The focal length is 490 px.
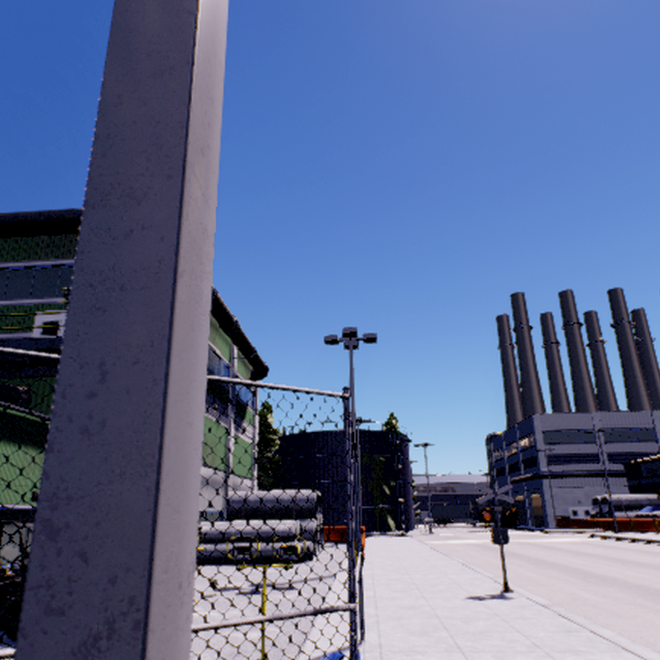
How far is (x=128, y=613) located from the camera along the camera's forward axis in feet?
1.99

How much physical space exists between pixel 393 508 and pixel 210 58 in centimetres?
6200

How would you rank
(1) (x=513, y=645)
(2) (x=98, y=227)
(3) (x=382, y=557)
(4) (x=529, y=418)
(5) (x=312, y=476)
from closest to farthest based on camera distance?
(2) (x=98, y=227)
(1) (x=513, y=645)
(3) (x=382, y=557)
(5) (x=312, y=476)
(4) (x=529, y=418)

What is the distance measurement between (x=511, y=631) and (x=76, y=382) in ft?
32.9

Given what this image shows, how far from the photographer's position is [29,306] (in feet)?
66.6

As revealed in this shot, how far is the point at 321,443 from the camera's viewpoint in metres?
59.5

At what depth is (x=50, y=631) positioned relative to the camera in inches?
23.8

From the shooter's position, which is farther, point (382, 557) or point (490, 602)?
point (382, 557)

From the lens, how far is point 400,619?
9.53 meters

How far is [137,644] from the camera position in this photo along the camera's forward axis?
1.95 feet

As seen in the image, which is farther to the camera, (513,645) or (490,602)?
(490,602)

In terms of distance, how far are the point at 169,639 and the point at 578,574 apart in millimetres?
21737

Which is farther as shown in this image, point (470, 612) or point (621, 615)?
point (621, 615)

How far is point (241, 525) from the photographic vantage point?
84.8ft

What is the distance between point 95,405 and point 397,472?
63.3 m

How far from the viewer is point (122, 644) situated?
1.95ft

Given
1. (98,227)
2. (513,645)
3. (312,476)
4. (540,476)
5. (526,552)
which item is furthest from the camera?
(540,476)

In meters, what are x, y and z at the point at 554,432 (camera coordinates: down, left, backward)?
(14.46, -31.09, -66.77)

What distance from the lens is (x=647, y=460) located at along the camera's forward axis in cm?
5660

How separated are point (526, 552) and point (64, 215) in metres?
29.3

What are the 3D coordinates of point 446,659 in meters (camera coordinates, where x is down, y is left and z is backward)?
(4.88, -1.72, -6.87)

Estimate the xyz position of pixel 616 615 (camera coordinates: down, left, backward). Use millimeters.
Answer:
(6606, -6610, -10818)

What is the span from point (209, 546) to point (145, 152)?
25385mm
